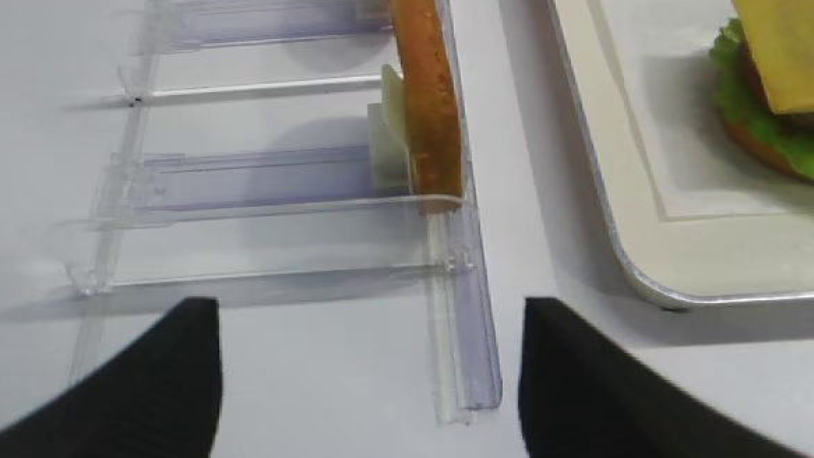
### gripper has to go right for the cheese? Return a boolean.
True

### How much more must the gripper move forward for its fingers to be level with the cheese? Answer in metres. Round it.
0.27 m

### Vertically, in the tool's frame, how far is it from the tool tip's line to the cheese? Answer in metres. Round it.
Up 0.03 m

